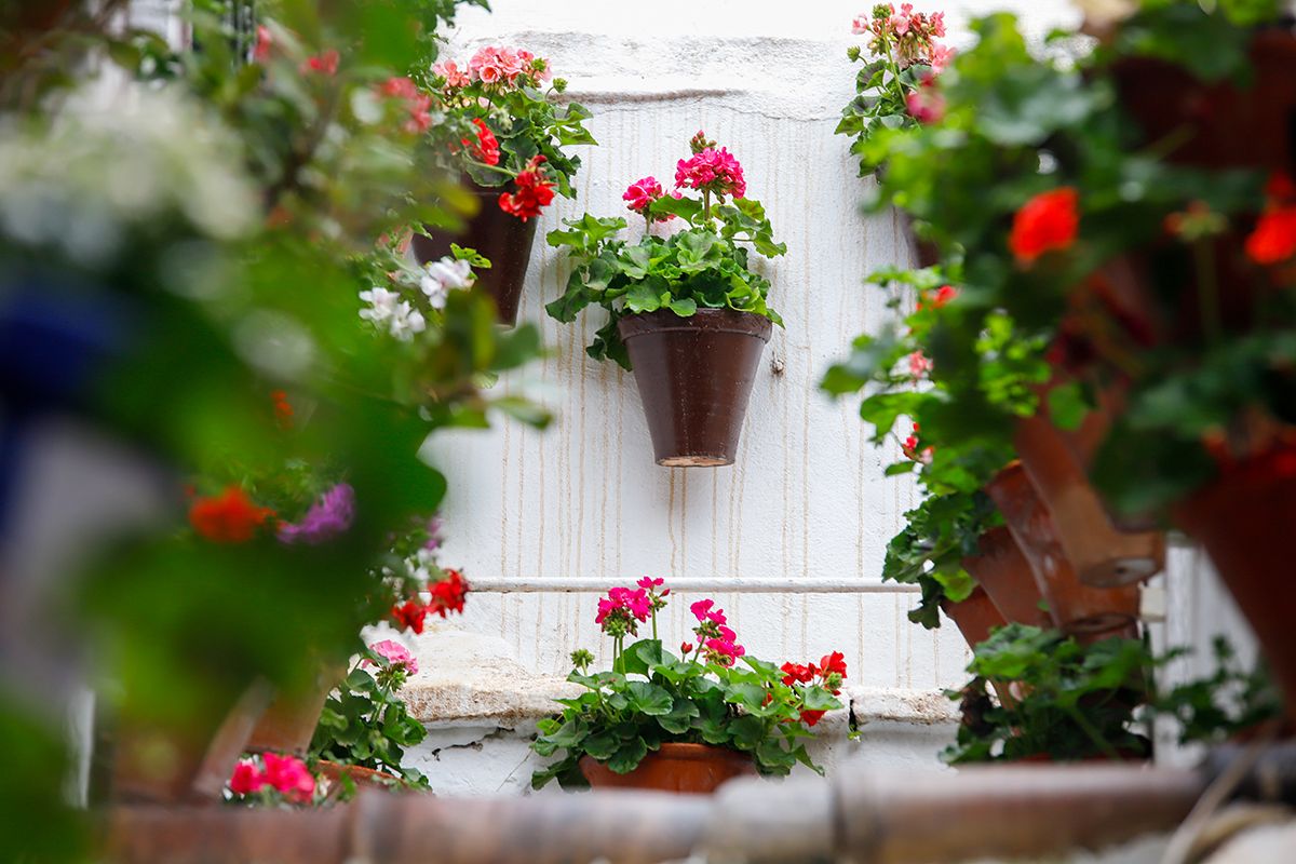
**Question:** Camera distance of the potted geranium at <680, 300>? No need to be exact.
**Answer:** 10 feet

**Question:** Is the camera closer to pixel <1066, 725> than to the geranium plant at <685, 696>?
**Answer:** yes

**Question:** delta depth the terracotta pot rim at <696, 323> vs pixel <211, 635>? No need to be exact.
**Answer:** 5 feet

